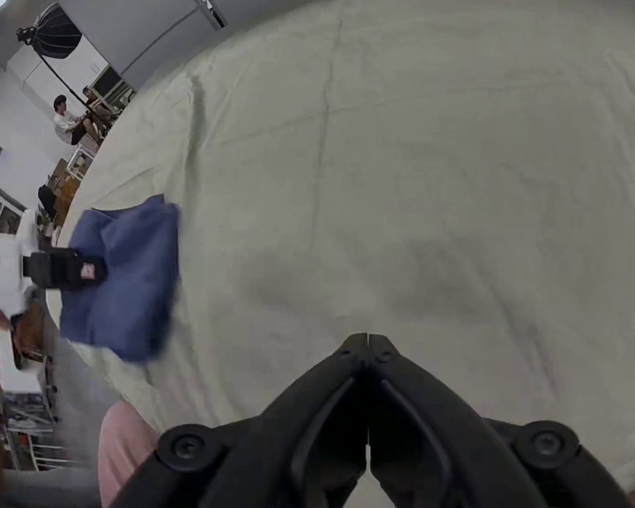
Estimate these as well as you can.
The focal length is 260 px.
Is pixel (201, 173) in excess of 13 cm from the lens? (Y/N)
Y
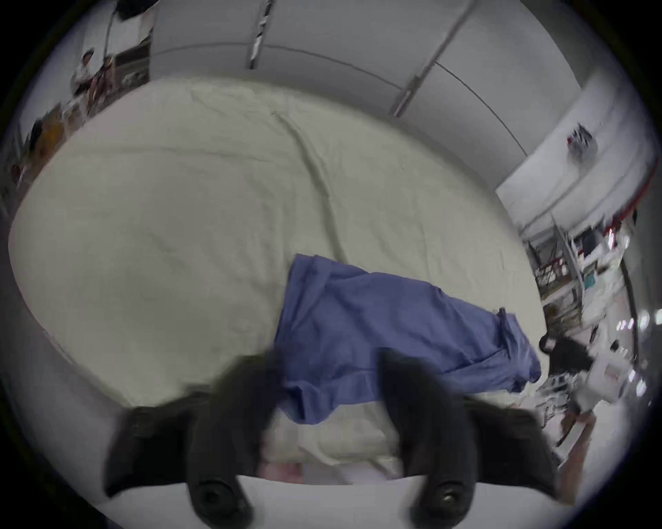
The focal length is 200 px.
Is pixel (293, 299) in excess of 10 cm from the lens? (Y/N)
Y
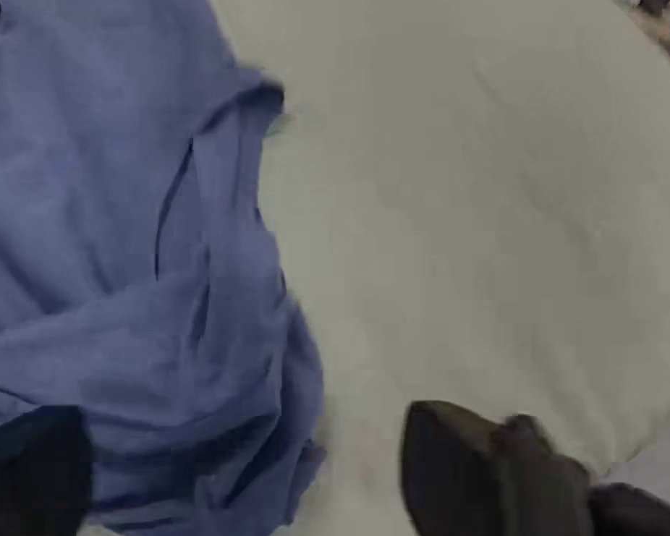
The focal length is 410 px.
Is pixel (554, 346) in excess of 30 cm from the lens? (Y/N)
N
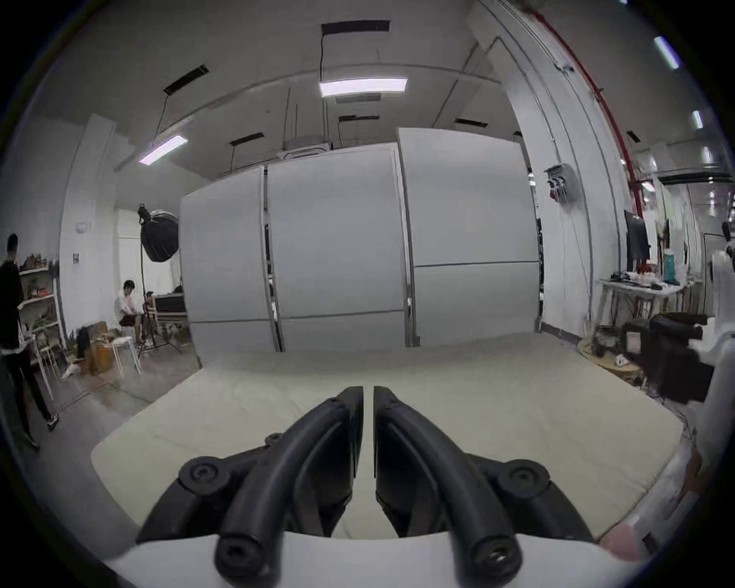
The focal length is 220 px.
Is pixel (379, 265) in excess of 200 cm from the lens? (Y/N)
N
